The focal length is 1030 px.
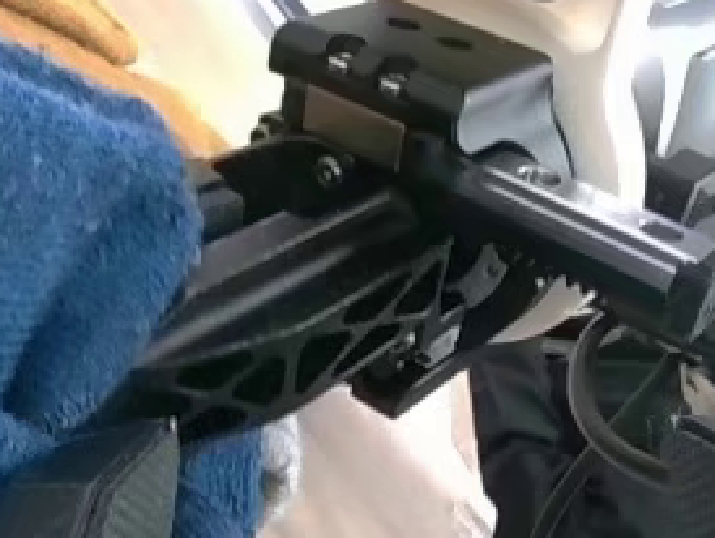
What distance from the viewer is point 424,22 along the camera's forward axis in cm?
16.6

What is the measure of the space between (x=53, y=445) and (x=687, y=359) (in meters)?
0.22

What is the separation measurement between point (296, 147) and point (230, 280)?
0.04 m

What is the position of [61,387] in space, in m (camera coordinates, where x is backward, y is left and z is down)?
(-0.096, 0.028, 0.011)

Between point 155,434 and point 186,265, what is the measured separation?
0.068 ft

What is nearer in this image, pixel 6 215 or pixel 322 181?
pixel 6 215

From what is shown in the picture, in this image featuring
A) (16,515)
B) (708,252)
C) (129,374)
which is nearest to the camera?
(16,515)

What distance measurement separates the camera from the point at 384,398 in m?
0.17

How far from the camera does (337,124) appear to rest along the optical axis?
158mm

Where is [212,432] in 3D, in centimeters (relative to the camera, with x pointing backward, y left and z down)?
(-12.3, 1.7, 2.0)

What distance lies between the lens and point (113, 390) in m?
0.10

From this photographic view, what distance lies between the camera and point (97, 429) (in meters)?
0.10

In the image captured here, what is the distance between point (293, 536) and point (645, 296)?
0.11m

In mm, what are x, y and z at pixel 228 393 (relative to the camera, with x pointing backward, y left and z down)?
(-121, 15, 15)

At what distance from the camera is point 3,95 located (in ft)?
0.28

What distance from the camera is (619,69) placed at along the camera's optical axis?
0.523 feet

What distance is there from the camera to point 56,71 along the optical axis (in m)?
0.10

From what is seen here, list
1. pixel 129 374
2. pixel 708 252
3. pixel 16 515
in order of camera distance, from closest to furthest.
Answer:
1. pixel 16 515
2. pixel 129 374
3. pixel 708 252

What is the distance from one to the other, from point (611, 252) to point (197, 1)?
46.2cm

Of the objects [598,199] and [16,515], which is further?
[598,199]

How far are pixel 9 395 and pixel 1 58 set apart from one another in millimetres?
30

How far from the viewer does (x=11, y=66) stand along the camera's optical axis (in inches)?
3.68

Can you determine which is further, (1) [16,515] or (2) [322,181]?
(2) [322,181]
